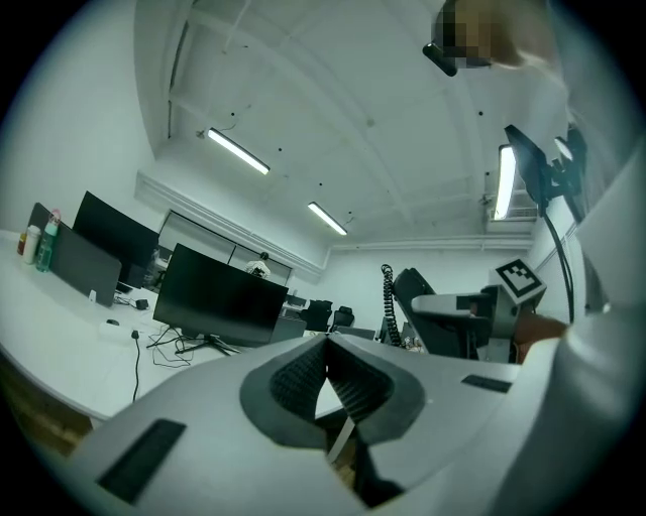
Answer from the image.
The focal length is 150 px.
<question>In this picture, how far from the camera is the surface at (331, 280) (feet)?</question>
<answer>The camera is 15.8 feet from the surface at (331, 280).</answer>
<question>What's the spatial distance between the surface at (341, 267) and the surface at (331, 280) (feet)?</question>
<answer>Around 1.7 feet, point to point.</answer>
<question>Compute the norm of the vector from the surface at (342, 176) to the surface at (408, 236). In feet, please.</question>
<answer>It comes to 7.2 feet.</answer>
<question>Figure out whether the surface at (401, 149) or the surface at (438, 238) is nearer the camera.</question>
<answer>The surface at (401, 149) is closer to the camera.</answer>
